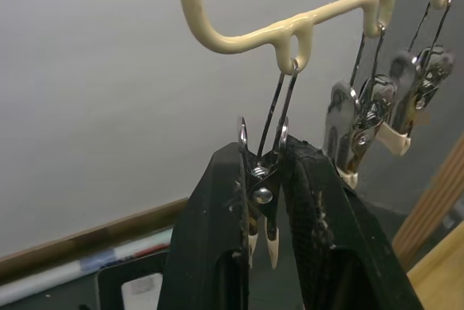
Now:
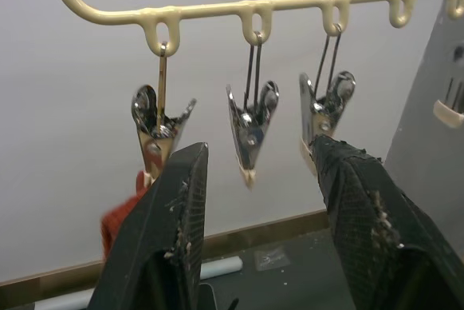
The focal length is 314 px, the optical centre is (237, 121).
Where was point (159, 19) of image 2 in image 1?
moved
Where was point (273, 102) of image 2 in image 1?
moved
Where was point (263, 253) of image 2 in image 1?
hidden
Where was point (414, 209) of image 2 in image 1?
on the gripper
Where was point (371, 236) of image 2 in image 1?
on the gripper
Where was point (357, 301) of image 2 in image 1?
on the gripper
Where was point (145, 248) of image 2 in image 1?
on the gripper
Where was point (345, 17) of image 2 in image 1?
moved
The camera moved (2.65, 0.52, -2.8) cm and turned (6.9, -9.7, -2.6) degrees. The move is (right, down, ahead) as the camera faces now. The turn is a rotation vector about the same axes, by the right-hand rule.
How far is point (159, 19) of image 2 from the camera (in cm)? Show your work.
Same point in image 1: it moved, so can't triangulate
Depth ≈ 16.6 cm
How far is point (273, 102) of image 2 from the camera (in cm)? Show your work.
Same point in image 1: it moved, so can't triangulate
Depth ≈ 18.5 cm
